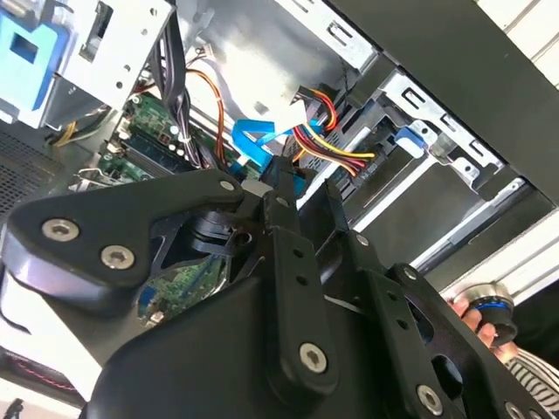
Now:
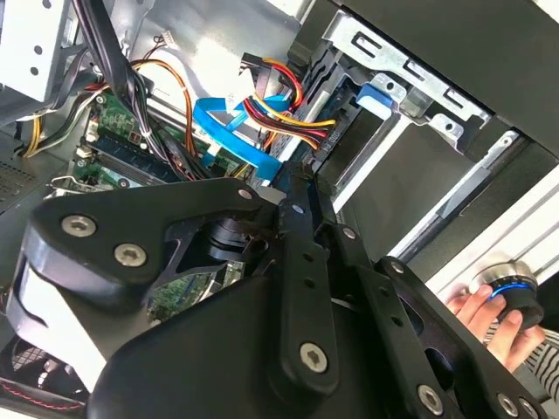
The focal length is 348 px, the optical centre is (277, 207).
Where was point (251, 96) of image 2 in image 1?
[302, 124]
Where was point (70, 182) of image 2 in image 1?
[95, 174]
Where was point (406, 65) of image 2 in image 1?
[443, 118]
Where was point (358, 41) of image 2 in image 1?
[407, 94]
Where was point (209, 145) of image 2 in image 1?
[238, 155]
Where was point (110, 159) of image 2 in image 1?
[137, 155]
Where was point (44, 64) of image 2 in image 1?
[129, 80]
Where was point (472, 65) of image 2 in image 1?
[497, 124]
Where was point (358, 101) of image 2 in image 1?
[396, 141]
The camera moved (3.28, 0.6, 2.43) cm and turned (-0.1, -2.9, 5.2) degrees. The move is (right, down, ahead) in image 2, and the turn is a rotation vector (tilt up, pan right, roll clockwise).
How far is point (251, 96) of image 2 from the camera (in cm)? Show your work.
Same point in image 1: (302, 124)
Lens distortion: small
Without the rotation = (302, 124) rotated by (0.1, 2.9, -5.2) degrees = (312, 120)
Disparity in x = 312 - 251 = 61 px
Pixels from centre = 312 - 277 = 35 px
Depth = (focal length × move right - pixels from centre × move ahead) / disparity = (348 × 3.28 - 35 × 2.43) / 61 = (1141.44 - 85.05) / 61 = 1056.39 / 61 = 17.3 cm
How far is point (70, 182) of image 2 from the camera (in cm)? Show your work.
Same point in image 1: (95, 174)
Lens distortion: small
Without the rotation = (95, 174) rotated by (0.1, 2.9, -5.2) degrees = (115, 190)
Disparity in x = 115 - 70 = 45 px
Pixels from centre = 115 - 277 = -162 px
Depth = (focal length × move right - pixels from centre × move ahead) / disparity = (348 × 3.28 - (-162) × 2.43) / 45 = (1141.44 - (-393.66)) / 45 = 1535.1 / 45 = 34.1 cm
